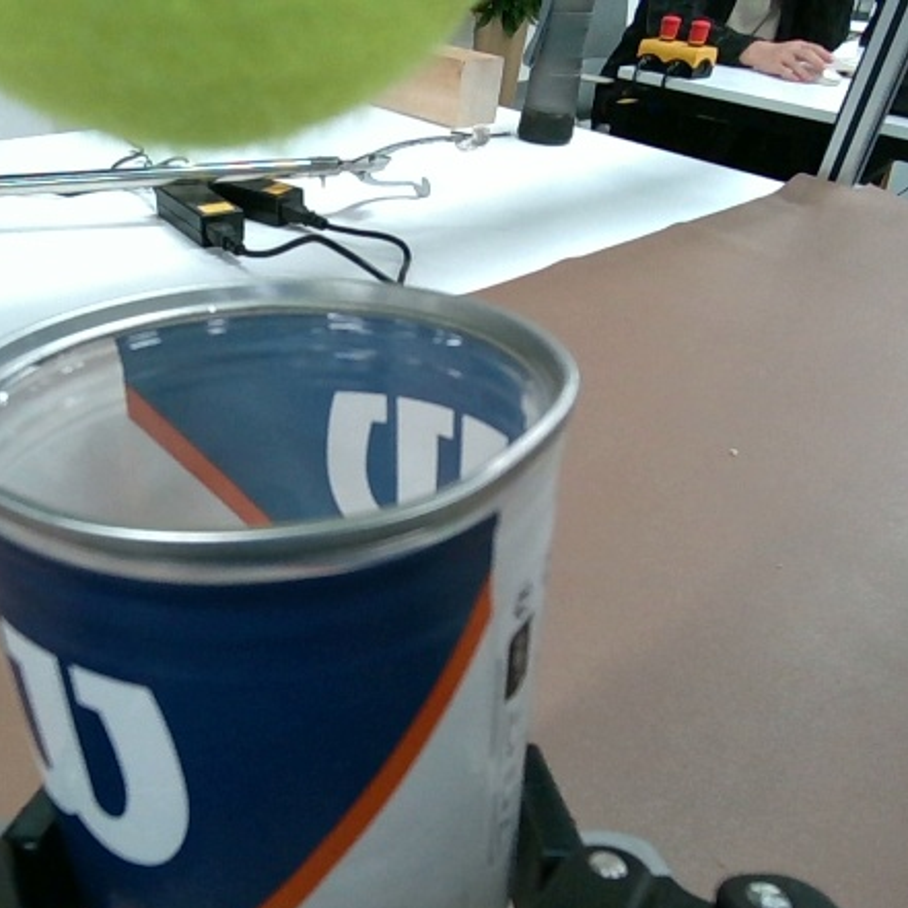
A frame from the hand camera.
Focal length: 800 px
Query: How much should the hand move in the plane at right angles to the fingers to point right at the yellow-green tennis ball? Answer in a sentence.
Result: Aiming the tool tip at the yellow-green tennis ball without moving forward requires 1.5 cm to the left and 13.3 cm up.
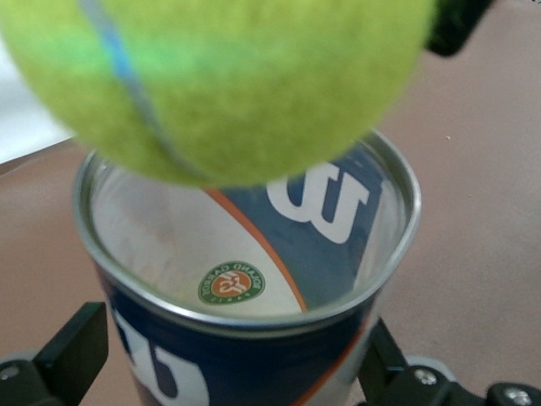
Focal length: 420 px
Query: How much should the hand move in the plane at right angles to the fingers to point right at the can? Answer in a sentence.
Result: Aiming the tool tip at the can without moving forward requires 0.5 cm to the right and 1.2 cm up.
